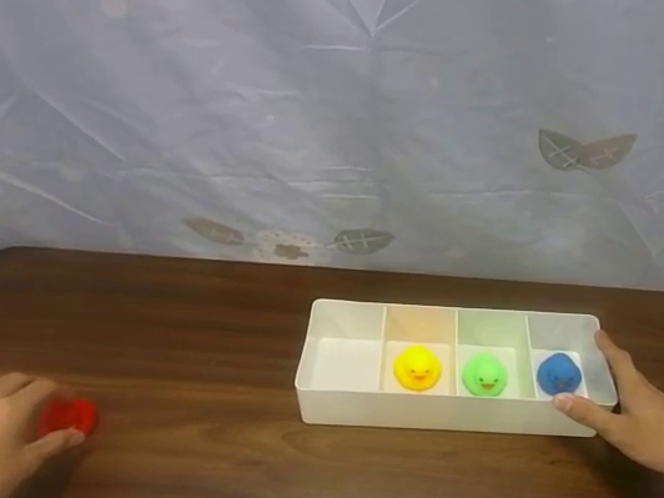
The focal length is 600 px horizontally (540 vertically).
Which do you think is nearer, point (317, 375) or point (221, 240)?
point (317, 375)

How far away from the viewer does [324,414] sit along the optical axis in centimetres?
55.3

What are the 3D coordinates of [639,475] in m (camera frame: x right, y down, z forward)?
(0.281, 0.232, 0.505)

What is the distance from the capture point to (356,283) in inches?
29.77

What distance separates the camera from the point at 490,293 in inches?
28.86

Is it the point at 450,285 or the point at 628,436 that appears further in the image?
the point at 450,285

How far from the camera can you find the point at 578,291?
73.0 cm

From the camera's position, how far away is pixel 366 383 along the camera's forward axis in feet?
1.74

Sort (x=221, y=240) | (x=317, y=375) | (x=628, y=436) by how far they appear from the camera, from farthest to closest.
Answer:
(x=221, y=240) → (x=317, y=375) → (x=628, y=436)

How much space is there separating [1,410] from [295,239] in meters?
0.33

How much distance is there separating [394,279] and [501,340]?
0.20 metres

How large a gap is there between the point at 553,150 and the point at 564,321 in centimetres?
19.4

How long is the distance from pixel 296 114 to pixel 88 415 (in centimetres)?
35.4

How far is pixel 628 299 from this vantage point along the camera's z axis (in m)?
0.70

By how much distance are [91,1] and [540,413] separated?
1.732 feet

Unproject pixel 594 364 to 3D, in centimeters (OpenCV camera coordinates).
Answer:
(27.1, 13.3, 58.6)

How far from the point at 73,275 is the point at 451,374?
1.515 feet

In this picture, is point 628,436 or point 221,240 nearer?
point 628,436

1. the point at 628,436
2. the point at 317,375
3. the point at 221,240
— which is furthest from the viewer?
the point at 221,240

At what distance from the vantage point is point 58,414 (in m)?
0.57

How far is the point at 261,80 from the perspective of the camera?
532mm

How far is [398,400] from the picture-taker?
21.13 inches

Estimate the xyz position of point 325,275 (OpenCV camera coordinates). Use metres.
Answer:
(-0.007, 0.038, 0.762)
